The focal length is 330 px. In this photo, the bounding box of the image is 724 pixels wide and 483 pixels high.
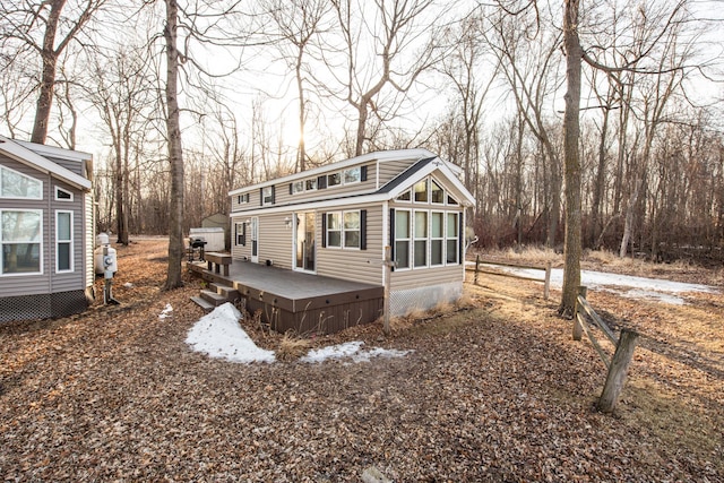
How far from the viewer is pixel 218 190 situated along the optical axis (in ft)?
107

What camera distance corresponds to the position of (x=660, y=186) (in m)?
18.3

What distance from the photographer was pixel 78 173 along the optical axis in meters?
8.24

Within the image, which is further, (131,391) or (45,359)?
(45,359)

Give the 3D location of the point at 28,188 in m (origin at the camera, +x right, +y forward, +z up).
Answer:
(-7.25, 7.16, 1.16)

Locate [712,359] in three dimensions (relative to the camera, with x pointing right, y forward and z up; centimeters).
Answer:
(590, 555, -198)

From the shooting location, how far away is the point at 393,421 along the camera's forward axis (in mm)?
3791

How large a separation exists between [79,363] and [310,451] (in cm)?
436

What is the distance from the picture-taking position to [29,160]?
6938 mm

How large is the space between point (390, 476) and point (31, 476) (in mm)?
3114

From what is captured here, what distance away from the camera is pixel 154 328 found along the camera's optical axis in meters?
6.84

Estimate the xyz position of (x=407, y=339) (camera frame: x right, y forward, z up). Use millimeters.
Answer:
(944, 6781, -2028)

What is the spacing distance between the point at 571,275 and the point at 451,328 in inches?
127

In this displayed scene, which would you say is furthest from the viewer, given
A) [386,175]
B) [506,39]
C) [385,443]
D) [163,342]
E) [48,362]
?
[506,39]

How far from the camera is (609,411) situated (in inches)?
155

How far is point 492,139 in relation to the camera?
29562 mm

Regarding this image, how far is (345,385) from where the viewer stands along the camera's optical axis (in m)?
4.69

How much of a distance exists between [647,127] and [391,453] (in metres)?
22.0

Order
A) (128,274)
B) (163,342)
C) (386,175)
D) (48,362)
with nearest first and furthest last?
(48,362) → (163,342) → (386,175) → (128,274)

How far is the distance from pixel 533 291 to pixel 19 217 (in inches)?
556

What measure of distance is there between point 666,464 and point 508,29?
1905cm

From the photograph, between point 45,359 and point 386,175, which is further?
point 386,175

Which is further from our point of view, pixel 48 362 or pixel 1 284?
pixel 1 284
